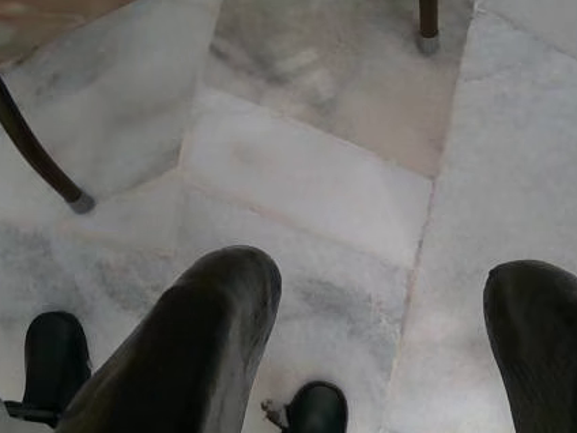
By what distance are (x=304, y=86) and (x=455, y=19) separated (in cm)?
20.9

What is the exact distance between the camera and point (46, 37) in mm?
454

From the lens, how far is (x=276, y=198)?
669 mm

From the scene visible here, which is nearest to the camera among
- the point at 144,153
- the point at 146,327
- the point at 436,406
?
the point at 146,327

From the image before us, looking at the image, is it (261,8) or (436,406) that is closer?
(436,406)

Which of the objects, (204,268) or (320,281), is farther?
(320,281)

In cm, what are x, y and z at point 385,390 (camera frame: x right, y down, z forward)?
(11.4, 20.4, 62.2)

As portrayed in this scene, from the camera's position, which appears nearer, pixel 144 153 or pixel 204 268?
pixel 204 268

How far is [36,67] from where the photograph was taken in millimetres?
719

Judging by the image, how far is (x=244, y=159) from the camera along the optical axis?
2.230 ft

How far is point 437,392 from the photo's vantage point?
61.6cm

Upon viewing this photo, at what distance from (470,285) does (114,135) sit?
1.541 feet

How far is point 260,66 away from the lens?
27.35 inches

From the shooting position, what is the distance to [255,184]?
26.54 inches

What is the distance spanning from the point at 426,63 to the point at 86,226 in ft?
1.52

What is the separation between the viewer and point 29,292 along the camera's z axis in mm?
678

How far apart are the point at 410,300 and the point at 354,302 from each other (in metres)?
0.07

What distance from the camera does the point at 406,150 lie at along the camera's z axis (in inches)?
26.10

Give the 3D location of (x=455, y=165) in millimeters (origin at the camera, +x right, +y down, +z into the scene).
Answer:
(204, -62, 654)

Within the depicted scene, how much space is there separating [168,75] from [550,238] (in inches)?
20.11

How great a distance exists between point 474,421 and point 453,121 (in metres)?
0.36

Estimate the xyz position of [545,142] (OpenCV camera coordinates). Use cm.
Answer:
(31.5, -9.1, 65.0)

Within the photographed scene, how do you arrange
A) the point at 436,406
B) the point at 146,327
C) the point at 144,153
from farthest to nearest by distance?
the point at 144,153 → the point at 436,406 → the point at 146,327
